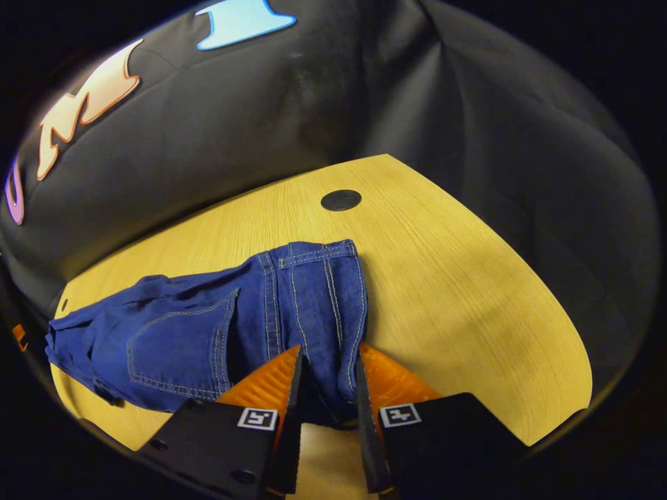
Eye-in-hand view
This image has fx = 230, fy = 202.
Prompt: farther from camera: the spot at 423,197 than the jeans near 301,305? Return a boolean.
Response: True

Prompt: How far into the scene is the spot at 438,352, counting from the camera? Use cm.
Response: 12.7 centimetres.

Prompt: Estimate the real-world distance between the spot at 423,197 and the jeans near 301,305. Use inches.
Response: 8.4 inches.

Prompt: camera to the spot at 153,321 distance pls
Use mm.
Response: 160 millimetres.

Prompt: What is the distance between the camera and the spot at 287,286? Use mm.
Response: 169 millimetres.

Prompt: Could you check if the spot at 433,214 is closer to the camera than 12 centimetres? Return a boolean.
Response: False

